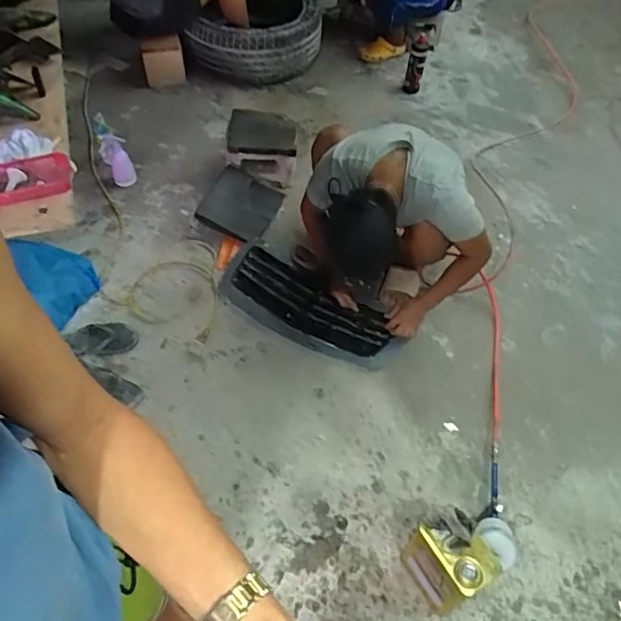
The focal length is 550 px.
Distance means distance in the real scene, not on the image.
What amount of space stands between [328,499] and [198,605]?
106.7 cm

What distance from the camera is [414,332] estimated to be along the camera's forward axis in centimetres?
164.1

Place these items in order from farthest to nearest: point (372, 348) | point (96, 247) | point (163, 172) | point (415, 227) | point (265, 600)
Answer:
1. point (163, 172)
2. point (96, 247)
3. point (372, 348)
4. point (415, 227)
5. point (265, 600)

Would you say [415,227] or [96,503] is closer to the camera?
[96,503]

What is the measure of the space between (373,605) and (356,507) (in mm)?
227

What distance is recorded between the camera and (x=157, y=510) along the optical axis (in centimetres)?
40.7

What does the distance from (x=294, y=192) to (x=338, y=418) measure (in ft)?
2.92

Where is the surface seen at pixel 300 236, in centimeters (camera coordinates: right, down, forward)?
(-3.4, -25.9, 192.5)

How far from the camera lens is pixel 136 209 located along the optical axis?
2.00m

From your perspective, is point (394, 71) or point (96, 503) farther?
point (394, 71)

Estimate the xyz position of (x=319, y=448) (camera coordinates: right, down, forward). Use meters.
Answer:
(0.024, 0.379, 1.507)

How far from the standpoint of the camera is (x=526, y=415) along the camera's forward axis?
5.247 ft

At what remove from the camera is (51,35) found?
1.90m

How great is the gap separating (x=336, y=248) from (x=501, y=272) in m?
0.67

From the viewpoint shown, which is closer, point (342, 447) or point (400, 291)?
point (342, 447)

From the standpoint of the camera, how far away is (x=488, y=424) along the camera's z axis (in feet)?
5.16

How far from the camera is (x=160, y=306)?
1745mm

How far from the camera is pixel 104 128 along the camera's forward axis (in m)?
1.99

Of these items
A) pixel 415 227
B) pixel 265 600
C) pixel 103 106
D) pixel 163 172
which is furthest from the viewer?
pixel 103 106

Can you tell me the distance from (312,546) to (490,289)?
98.4 cm

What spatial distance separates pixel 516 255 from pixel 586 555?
97.1cm

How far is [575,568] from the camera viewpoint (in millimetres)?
1342

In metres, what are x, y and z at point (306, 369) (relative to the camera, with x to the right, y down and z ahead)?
(-0.013, 0.176, 1.637)
